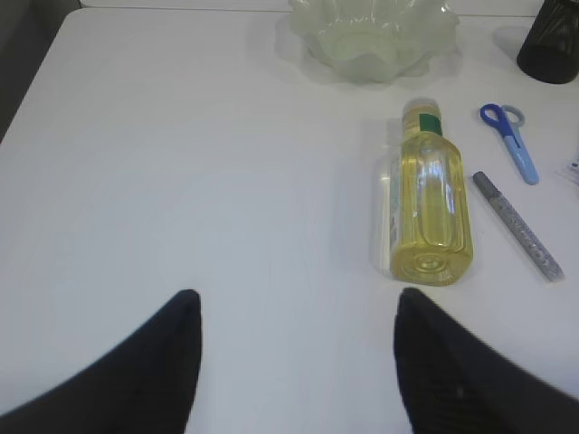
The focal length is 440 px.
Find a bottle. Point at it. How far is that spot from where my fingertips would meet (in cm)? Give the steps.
Where the fingertips would meet: pixel (298, 319), depth ≈ 12.0 cm
Bottle: pixel (425, 203), depth ≈ 37.7 cm
Forward = object depth − fingertip depth = 37.7 − 12.0 = 25.7 cm
Right of the fingertips ≈ 11.3 cm
Down from the fingertips ≈ -3.0 cm
Total distance = √(forward² + right² + down²) = √(25.7² + 11.3² + (-3.0)²) = 28.2 cm
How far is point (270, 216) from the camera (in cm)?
43.0
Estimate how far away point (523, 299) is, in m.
0.385
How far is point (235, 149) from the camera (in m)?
0.486
